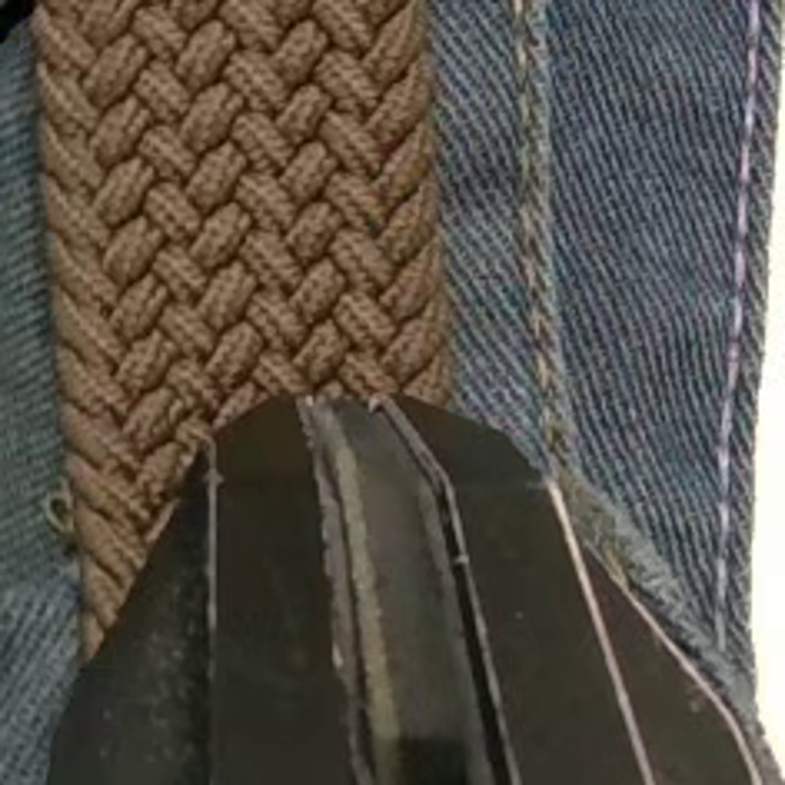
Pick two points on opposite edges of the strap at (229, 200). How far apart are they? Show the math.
True size ≈ 2.9 cm
Opposite edges: (48, 212), (437, 188)
Size in pixels = √((437 − 48)² + (212 − 188)²) = 390 px
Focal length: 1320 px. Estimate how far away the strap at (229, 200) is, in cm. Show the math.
Depth = focal length × true size / size in pixels = 1320 × 2.9 / 390 = 9.8 cm
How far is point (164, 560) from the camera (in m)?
0.070
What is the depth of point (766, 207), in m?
0.109
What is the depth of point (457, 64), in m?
0.103
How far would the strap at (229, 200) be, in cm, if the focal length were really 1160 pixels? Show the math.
Depth = focal length × true size / size in pixels = 1160 × 2.9 / 390 = 8.6 cm
